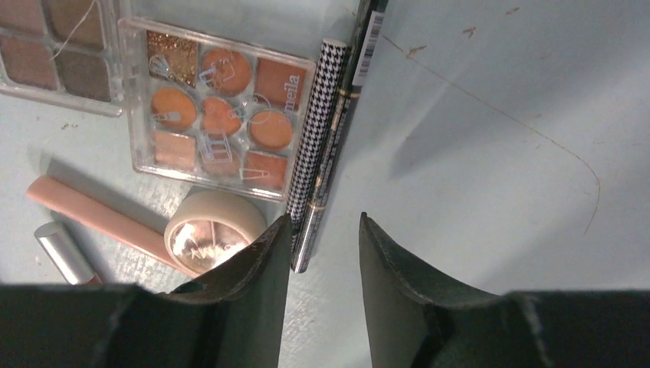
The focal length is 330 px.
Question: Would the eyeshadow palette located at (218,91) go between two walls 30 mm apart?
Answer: No

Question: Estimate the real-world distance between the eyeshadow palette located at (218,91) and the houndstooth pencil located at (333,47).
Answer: That's roughly 49 mm.

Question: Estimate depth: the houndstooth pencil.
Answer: Approximately 121 mm.

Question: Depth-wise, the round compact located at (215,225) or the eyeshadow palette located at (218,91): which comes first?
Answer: That's the eyeshadow palette.

